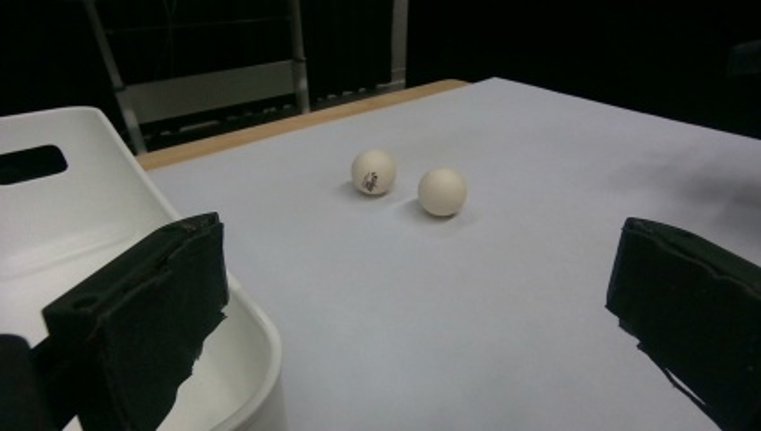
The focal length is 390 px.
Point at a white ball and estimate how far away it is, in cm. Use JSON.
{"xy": [442, 189], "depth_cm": 30.6}
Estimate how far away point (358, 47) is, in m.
2.59
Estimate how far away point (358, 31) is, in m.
2.55
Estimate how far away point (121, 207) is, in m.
0.29
